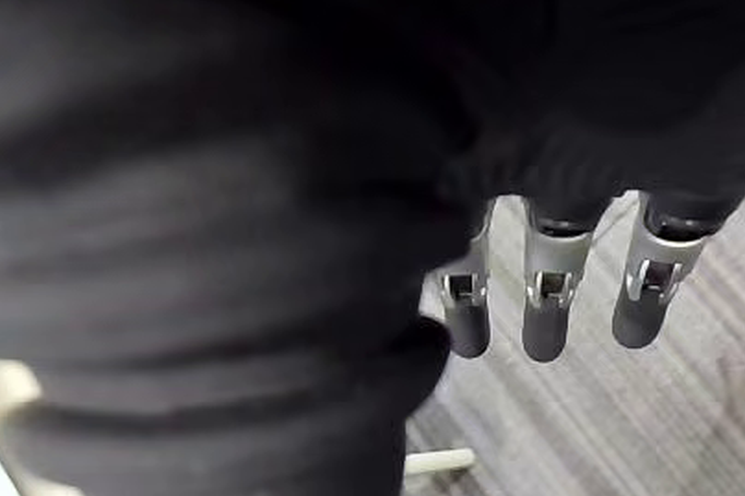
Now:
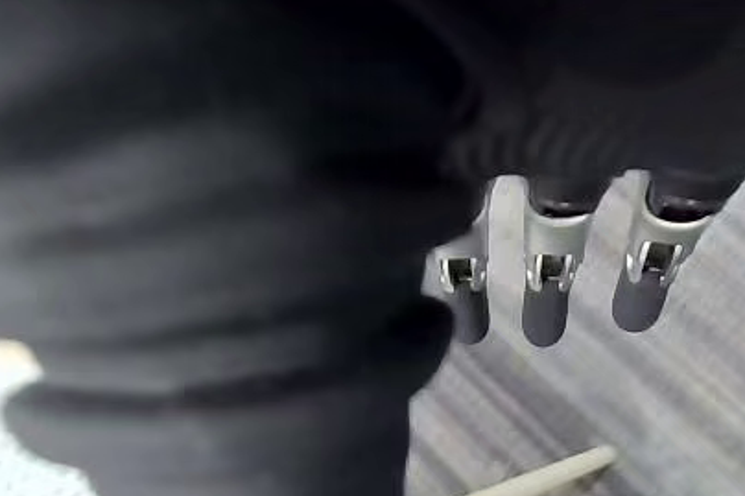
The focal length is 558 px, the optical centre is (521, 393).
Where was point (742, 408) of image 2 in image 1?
[585, 429]
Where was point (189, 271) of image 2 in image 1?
on the gripper
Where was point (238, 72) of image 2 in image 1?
on the gripper
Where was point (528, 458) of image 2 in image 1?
hidden
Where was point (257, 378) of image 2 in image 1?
on the gripper
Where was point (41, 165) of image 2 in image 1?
on the gripper
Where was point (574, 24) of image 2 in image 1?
on the gripper
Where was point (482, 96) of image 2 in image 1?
on the gripper
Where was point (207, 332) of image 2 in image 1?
on the gripper
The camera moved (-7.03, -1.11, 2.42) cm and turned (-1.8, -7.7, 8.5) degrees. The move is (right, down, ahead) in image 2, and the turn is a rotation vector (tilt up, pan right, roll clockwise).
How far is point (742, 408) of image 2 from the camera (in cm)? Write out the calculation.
In image 1: (585, 429)
Lens distortion: small
Without the rotation = (585, 429) rotated by (1.8, 7.7, -8.5) degrees = (666, 396)
Disparity in x = 666 - 742 = -76 px
Pixels from centre = 666 - 521 = 145 px
Depth = (focal length * move right - pixels from centre * move ahead) / disparity = (558 * (-7.03) - 145 * 2.42) / (-76) = (-3922.74 - 350.9) / (-76) = -4273.64 / (-76) = 56.2 cm
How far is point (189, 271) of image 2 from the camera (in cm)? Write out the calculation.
In image 1: it moves with the camera, so can't triangulate
Depth by eye ≈ 4.3 cm
